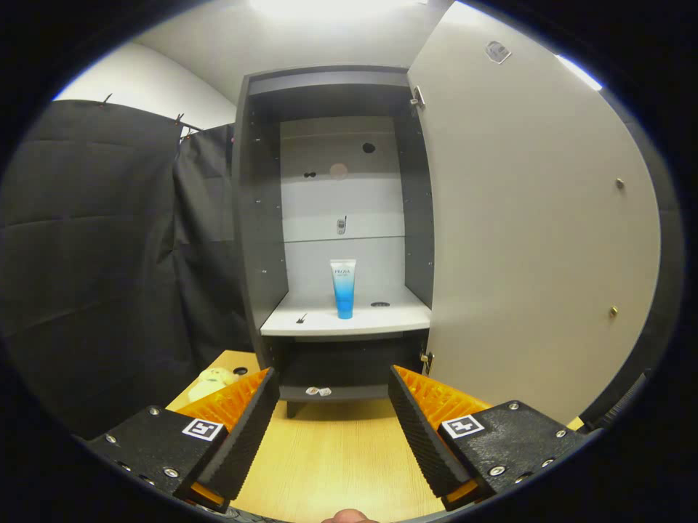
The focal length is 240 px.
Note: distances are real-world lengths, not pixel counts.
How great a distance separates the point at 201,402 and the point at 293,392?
44.2cm

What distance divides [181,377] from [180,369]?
0.04m

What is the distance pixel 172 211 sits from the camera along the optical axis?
842 mm

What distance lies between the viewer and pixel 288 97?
1.475 feet

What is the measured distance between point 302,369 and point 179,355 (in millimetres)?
684

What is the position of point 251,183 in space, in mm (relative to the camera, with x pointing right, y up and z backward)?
(-189, 179, -420)

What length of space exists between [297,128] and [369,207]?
14.38 inches

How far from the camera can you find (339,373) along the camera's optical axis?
0.53 metres

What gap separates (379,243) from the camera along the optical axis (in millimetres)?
658

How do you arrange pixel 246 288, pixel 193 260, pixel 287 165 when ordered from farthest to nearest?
1. pixel 193 260
2. pixel 287 165
3. pixel 246 288

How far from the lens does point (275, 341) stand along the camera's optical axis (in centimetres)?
48.6

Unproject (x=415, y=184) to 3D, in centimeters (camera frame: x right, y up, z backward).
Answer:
(15.5, 20.6, -51.1)

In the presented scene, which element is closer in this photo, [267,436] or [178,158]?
[267,436]

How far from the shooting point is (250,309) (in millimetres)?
385

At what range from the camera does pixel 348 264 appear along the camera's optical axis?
45.5 cm

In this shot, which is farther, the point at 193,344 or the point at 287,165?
the point at 193,344

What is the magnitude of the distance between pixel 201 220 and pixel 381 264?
78.7 centimetres

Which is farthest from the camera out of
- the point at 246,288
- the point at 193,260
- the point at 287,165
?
the point at 193,260

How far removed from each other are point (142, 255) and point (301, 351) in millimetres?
773

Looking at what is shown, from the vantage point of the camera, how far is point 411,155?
501mm

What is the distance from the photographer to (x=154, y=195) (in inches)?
29.65

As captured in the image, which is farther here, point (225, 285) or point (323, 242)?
point (225, 285)

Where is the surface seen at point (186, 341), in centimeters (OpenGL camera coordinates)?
(-71.4, -39.7, -81.6)
